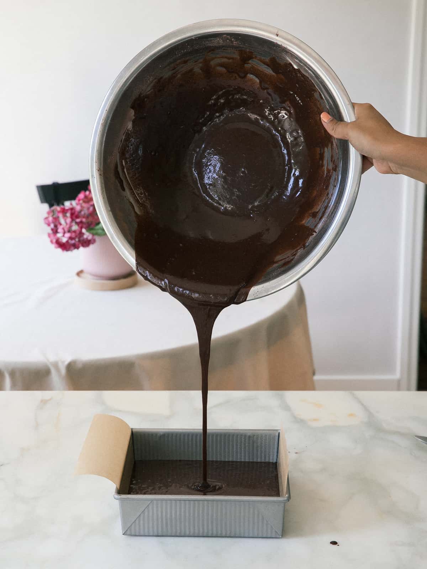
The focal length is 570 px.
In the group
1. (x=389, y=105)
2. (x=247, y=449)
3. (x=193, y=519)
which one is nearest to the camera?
(x=193, y=519)

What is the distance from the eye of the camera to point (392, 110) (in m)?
2.75

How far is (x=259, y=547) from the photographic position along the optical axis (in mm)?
680

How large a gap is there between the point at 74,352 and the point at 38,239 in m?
1.29

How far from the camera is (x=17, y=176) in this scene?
9.85ft

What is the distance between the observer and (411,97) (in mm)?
2725

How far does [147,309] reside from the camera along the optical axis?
1669 millimetres

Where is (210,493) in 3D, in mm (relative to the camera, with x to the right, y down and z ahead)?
(-4, 274, 741)

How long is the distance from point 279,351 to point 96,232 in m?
0.68

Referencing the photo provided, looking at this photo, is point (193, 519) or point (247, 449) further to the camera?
point (247, 449)

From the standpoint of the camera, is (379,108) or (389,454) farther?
(379,108)

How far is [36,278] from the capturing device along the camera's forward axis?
6.44ft

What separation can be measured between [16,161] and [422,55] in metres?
2.10

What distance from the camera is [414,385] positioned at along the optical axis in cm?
306

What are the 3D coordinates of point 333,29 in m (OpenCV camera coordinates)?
(0.57, -1.21, 2.68)

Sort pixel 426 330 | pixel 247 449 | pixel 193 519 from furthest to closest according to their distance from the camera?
1. pixel 426 330
2. pixel 247 449
3. pixel 193 519

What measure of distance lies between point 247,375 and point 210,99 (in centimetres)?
85

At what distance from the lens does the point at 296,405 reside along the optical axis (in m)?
1.02

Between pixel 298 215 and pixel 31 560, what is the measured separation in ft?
1.88

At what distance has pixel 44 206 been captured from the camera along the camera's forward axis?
3029 millimetres

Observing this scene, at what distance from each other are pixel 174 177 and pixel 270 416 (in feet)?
1.46

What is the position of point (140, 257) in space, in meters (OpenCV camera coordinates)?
(-0.10, -0.04, 0.81)

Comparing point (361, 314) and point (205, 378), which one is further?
point (361, 314)
